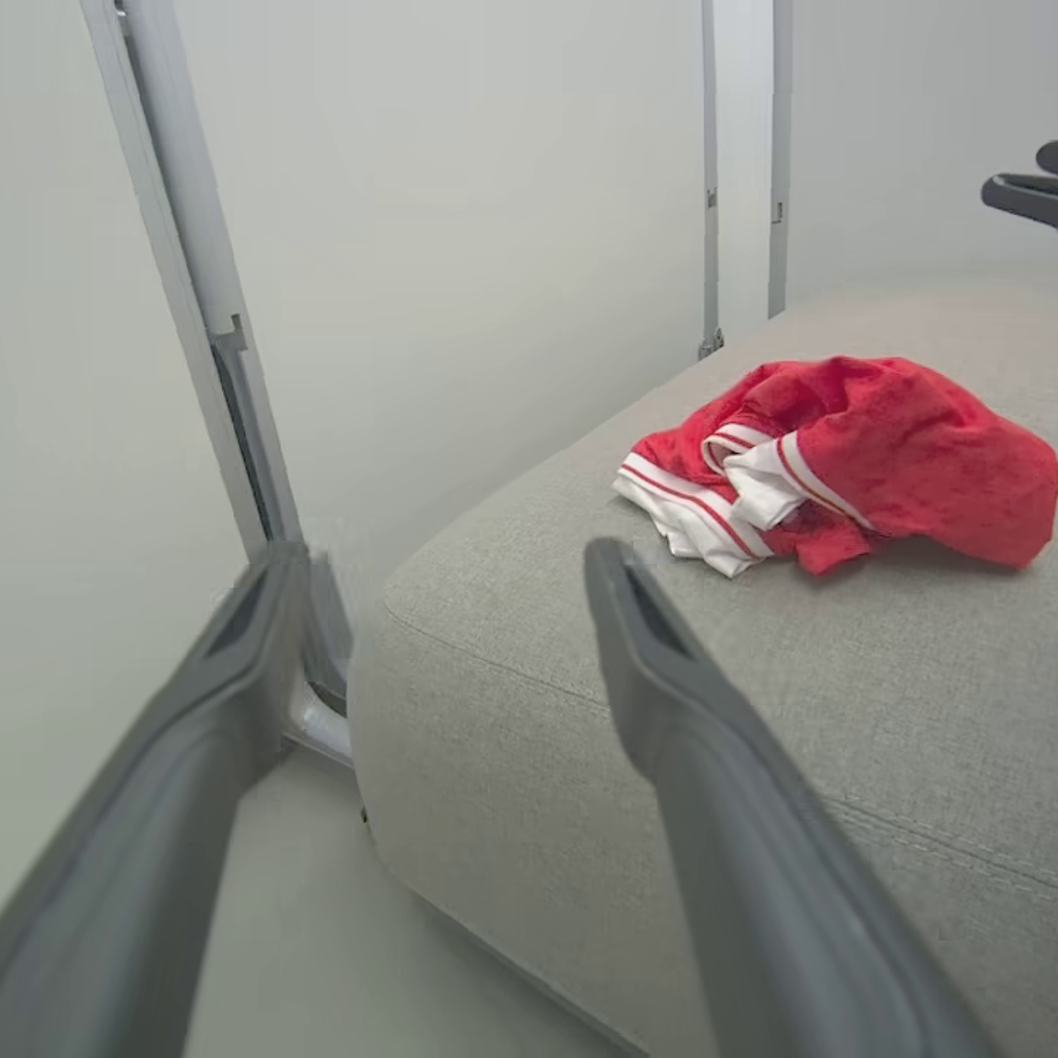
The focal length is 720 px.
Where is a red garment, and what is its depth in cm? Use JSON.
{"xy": [850, 454], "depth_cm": 35.1}
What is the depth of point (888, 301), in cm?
88.1
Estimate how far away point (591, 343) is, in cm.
116.2
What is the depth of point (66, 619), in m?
0.599
